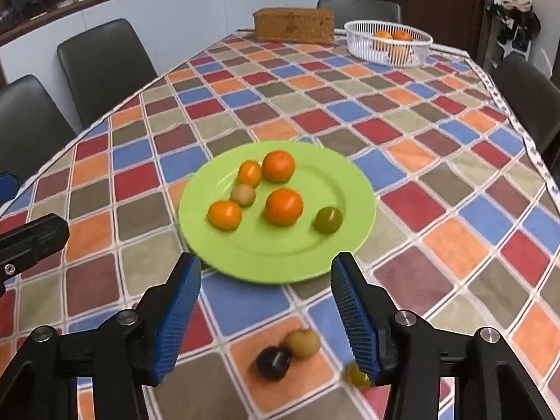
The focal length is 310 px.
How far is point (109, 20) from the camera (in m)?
1.026
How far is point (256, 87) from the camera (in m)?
0.630
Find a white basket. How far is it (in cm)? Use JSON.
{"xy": [366, 46], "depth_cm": 75.6}
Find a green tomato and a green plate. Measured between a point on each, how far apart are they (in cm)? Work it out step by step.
Green tomato: at (328, 220), depth ~ 30.3 cm
Green plate: at (262, 252), depth ~ 30.2 cm
Difference in the image plane ~ 7.4 cm
Depth difference = 30.3 - 30.2 = 0.1 cm
Straight-line distance = sqrt(difference in the image plane**2 + depth difference**2) = sqrt(7.4**2 + 0.1**2) = 7.4 cm
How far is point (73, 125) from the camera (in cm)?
98.2
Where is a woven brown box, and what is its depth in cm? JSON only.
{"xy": [276, 24], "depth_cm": 88.0}
